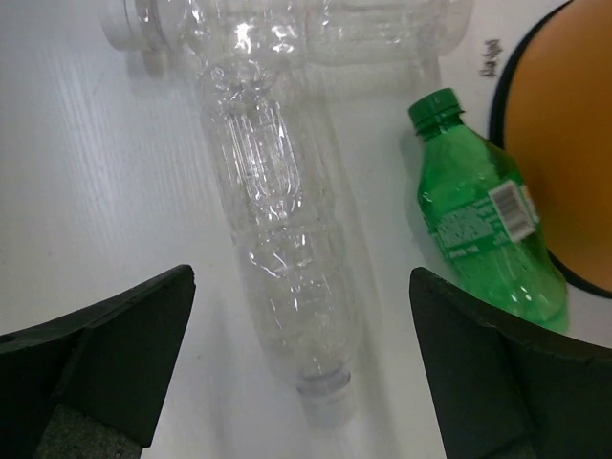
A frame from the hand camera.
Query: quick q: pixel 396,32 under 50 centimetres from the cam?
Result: yes
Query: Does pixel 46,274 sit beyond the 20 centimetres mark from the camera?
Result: yes
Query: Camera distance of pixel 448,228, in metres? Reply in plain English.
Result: From the viewpoint of this photo, pixel 448,228 is 0.220 metres away.
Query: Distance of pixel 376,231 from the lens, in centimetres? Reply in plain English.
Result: The depth of pixel 376,231 is 25.7 centimetres.
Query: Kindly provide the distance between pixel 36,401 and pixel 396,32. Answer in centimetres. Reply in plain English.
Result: The distance of pixel 36,401 from pixel 396,32 is about 27.8 centimetres.
